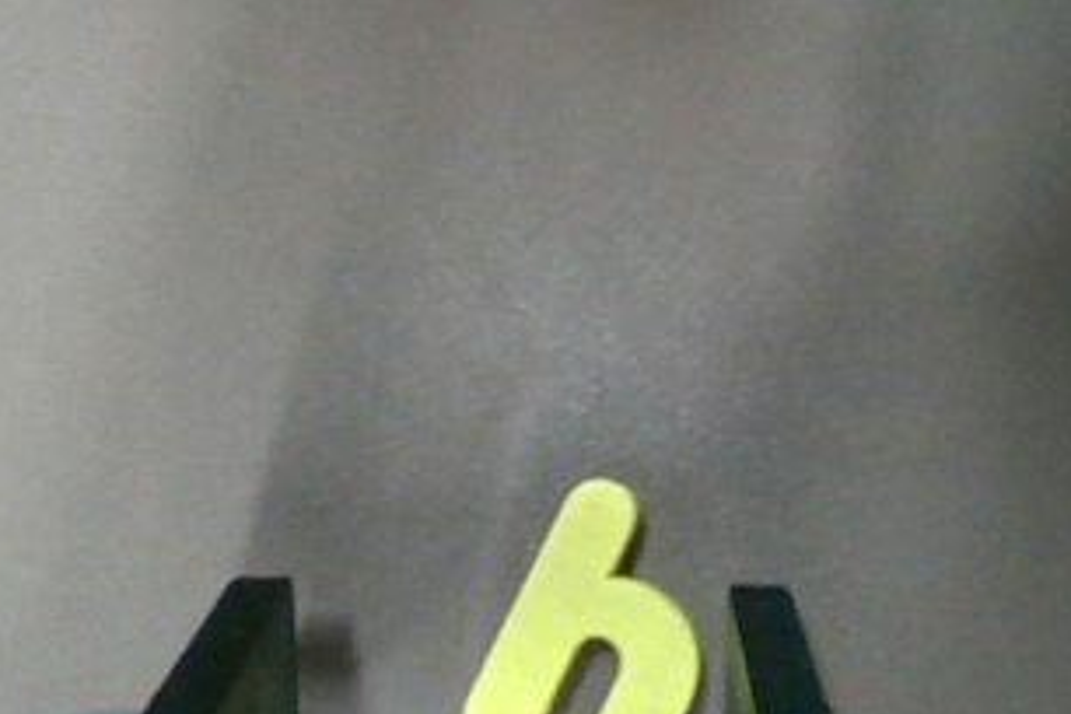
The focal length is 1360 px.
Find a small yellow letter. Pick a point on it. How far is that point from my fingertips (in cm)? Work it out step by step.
Where the fingertips would meet: pixel (506, 692), depth ~ 16.4 cm
Small yellow letter: pixel (575, 603), depth ~ 16.0 cm
Forward = object depth - fingertip depth = 16.0 - 16.4 = -0.4 cm
Right of the fingertips ~ 0.8 cm
Down from the fingertips ~ -1.2 cm
Total distance = sqrt(forward**2 + right**2 + down**2) = sqrt((-0.4)**2 + 0.8**2 + (-1.2)**2) = 1.5 cm
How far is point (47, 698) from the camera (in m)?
0.17
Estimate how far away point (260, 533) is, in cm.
17.1
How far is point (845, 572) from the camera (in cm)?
16.1
